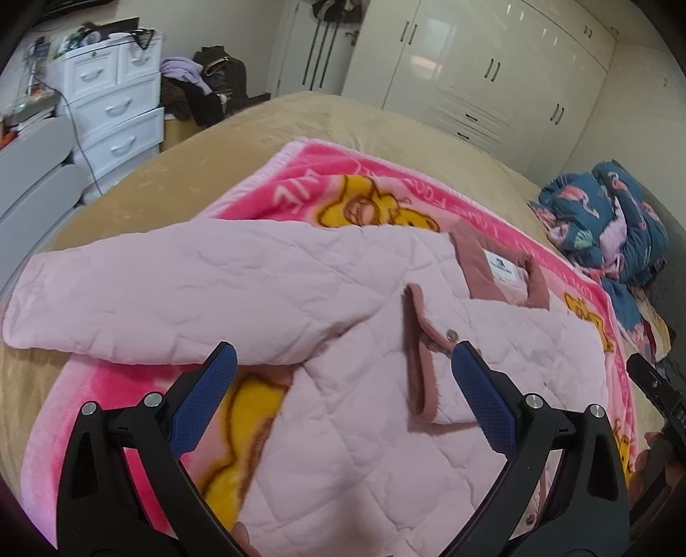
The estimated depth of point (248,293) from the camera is 21.8 centimetres.
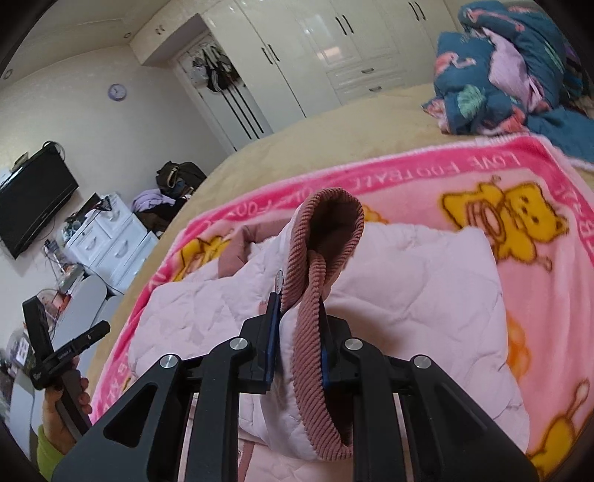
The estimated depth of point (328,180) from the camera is 50.6 centimetres.
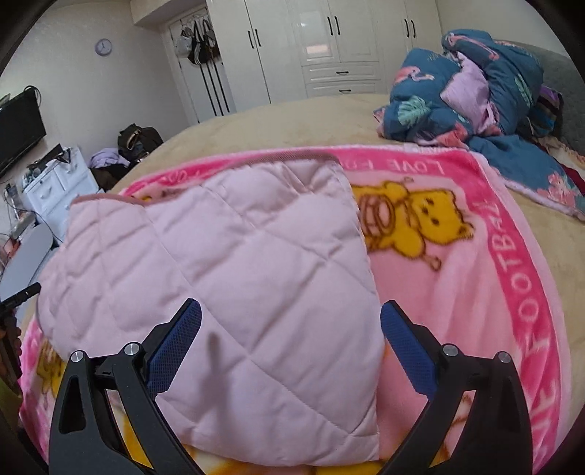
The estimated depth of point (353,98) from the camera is 108.9 centimetres.
